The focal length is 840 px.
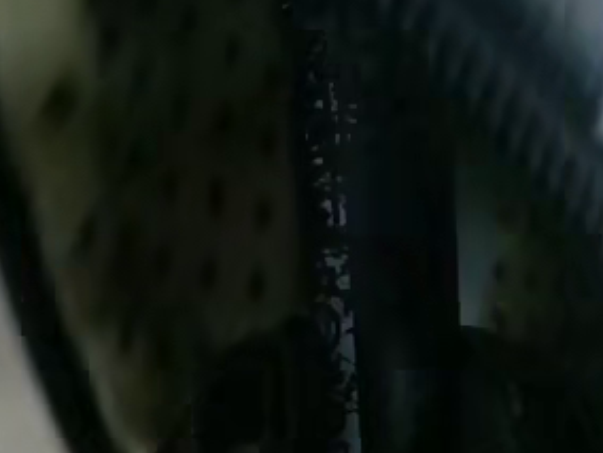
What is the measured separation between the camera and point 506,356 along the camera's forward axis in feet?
0.287

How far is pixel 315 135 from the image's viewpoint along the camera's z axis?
91 millimetres

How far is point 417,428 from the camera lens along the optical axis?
0.089 meters

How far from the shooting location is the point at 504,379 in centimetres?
8.4

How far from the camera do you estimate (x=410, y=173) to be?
8.9cm

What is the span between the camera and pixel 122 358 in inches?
4.18
